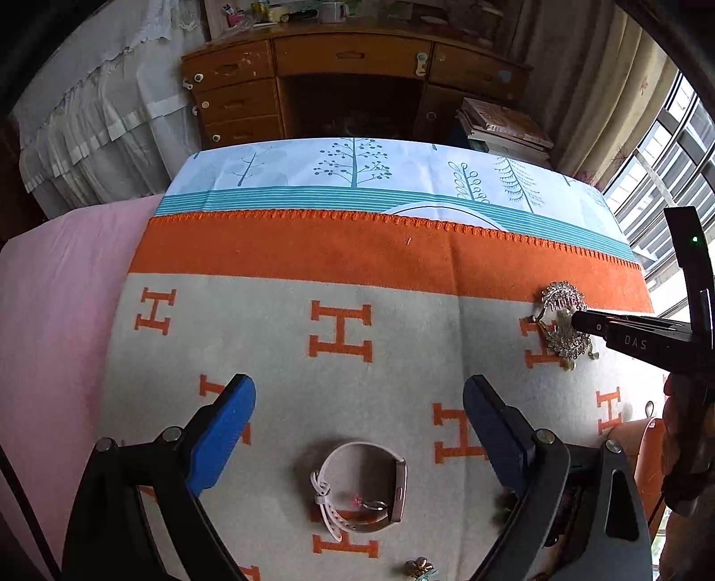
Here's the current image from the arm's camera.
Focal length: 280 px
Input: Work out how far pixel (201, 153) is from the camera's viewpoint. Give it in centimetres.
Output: 30.1 centimeters
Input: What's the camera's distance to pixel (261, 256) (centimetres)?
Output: 22.6 centimeters
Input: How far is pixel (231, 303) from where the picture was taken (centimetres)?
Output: 20.7 centimeters
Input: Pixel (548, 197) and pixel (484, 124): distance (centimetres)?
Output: 41.1 centimeters
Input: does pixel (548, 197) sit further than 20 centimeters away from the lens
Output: yes
